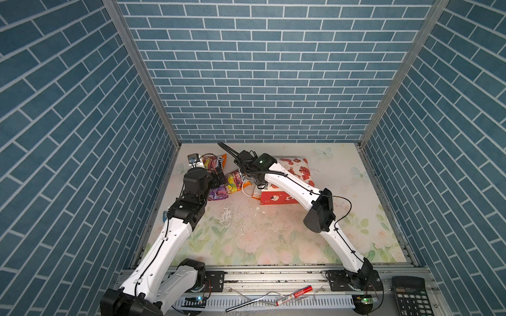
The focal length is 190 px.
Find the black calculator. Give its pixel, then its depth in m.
(411, 299), 0.698 m
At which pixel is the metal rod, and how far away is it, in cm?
(259, 299), 70.5 cm
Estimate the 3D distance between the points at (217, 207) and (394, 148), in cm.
94.4
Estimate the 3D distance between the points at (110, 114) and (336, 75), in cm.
98.7
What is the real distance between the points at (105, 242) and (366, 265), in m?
0.921
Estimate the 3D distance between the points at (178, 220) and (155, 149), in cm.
67.3
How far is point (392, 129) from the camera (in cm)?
100.6
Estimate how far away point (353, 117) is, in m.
1.137
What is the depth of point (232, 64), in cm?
90.1
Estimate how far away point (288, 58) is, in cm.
88.0
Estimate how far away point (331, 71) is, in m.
0.928
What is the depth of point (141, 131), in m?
0.931
